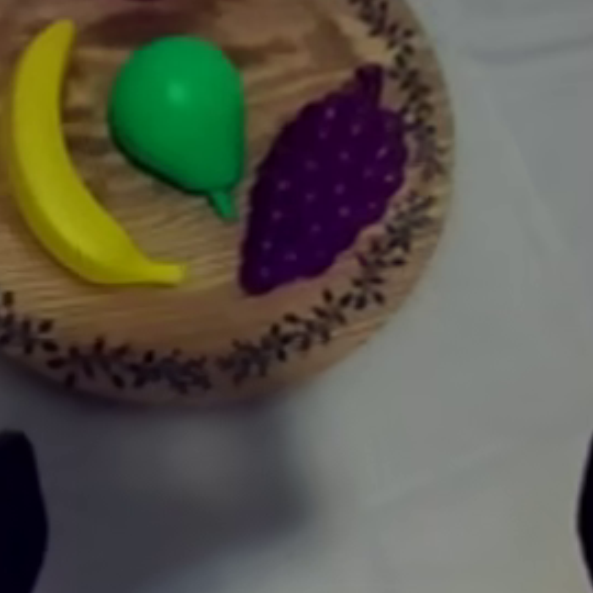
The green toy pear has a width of 6 centimetres.
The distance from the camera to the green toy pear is 38 centimetres.
